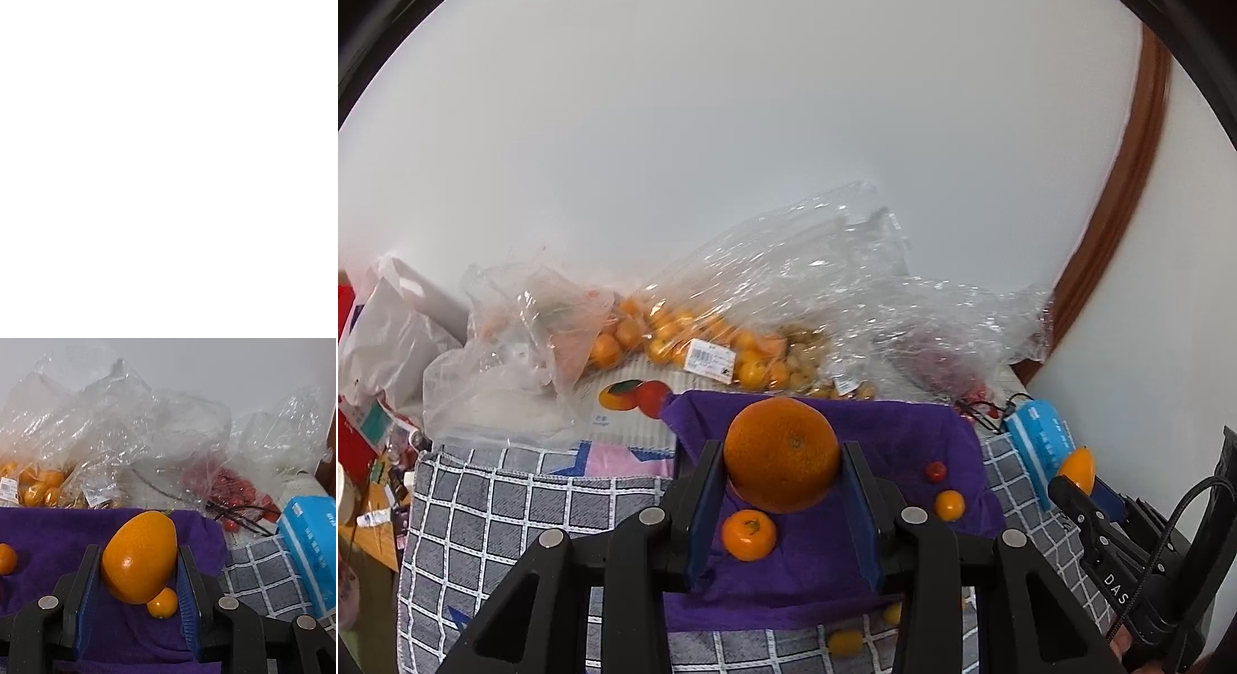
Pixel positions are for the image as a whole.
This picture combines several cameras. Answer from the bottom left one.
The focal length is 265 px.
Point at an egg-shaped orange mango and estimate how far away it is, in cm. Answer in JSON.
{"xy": [139, 557], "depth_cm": 10.0}
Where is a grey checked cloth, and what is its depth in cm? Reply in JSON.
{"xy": [289, 594], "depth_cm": 25.2}
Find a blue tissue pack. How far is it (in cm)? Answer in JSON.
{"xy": [326, 559], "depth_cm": 22.9}
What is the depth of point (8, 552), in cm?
29.6
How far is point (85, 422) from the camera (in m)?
0.384
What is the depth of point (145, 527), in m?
0.110
